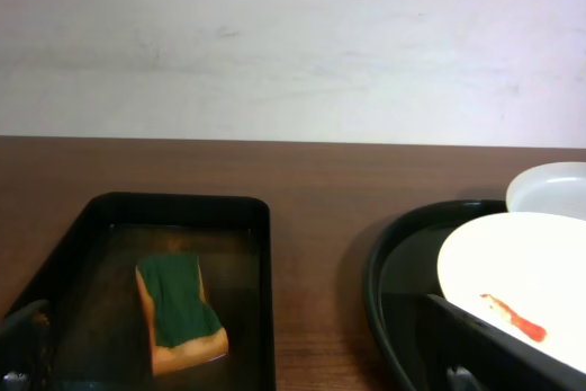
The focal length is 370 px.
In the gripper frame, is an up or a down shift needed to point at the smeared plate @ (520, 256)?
down
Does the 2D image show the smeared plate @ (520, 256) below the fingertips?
no
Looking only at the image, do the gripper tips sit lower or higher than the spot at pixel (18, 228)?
lower
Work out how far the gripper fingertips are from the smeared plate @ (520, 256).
~37.2 cm
